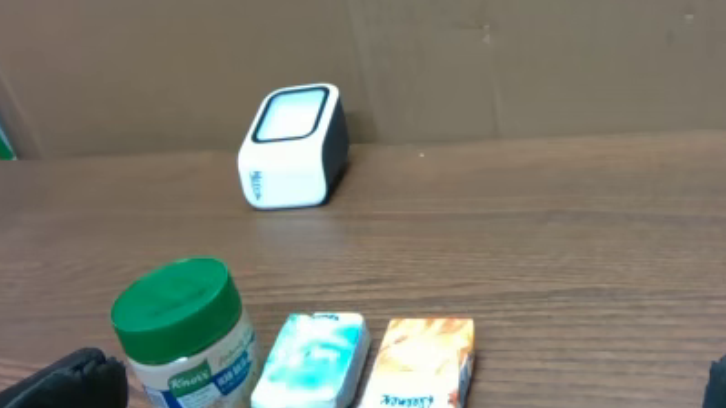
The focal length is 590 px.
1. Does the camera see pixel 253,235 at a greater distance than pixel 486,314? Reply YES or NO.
YES.
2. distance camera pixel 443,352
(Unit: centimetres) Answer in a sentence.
Pixel 443,352 appears at a camera distance of 33.2 cm.
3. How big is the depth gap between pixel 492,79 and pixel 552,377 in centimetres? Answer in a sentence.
Pixel 492,79 sits deeper in the scene than pixel 552,377, by 28.0 cm.
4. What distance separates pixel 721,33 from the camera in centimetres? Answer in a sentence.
The estimated depth of pixel 721,33 from the camera is 49.9 cm.
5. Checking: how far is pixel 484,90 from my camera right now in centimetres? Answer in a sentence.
From the lens, pixel 484,90 is about 62.2 cm away.
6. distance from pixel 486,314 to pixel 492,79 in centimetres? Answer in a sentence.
The vector from pixel 486,314 to pixel 492,79 has a length of 30.6 cm.
